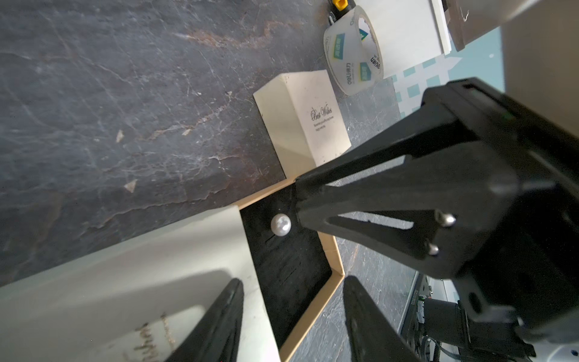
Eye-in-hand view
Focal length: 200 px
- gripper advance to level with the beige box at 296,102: 10.2 cm
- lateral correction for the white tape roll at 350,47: right: 8.0 cm
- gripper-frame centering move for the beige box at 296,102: right: 0.4 cm, up: 6.5 cm
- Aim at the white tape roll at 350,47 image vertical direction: up
